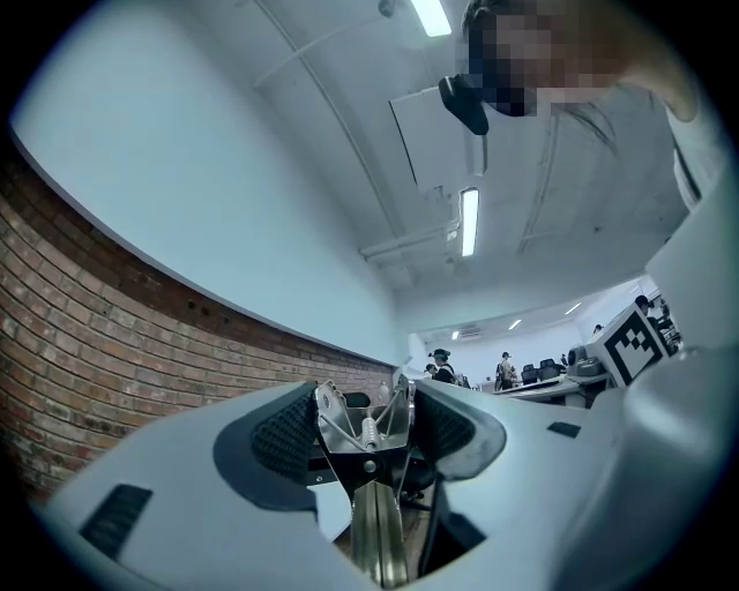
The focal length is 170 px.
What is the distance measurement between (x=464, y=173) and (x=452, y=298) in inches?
97.84

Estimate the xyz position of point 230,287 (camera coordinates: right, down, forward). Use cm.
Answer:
(-64.7, -3.2, 69.5)

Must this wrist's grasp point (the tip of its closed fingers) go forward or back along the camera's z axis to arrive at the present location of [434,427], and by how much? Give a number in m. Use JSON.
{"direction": "back", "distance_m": 0.043}

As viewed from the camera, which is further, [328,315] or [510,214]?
[510,214]

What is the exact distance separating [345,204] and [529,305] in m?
3.77

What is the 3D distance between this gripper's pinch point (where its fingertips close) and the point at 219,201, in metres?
1.08

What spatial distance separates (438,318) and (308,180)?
3161 mm

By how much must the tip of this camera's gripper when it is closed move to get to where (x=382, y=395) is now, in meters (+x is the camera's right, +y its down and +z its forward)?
(0.174, 1.244, 1.956)

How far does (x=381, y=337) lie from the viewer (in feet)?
8.24

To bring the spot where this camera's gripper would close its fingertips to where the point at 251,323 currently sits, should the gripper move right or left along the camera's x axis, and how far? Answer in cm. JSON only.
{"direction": "left", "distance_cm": 68.0}

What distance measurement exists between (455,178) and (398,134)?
0.79m

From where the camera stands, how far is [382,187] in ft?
6.80

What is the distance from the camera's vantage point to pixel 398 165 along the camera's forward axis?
1.82m

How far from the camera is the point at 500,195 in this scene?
201.7 centimetres

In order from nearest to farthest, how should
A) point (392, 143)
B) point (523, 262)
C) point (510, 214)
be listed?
point (392, 143)
point (510, 214)
point (523, 262)

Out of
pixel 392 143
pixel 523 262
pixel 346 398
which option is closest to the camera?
pixel 346 398

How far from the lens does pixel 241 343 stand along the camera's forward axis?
806 mm

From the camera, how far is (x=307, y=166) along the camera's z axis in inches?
58.57

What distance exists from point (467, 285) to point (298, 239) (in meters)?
3.33

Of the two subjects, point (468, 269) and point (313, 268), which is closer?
point (313, 268)

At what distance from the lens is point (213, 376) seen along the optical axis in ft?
2.02

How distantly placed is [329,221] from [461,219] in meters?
1.59

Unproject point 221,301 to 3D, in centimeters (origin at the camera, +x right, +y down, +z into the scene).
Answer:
(-68.9, 3.3, 67.5)

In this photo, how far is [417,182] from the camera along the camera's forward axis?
1.51 meters

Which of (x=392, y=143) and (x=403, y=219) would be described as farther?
(x=403, y=219)

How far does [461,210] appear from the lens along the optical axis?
1.84 m

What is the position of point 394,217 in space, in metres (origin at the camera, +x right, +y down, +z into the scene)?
(0.378, -1.140, 2.433)
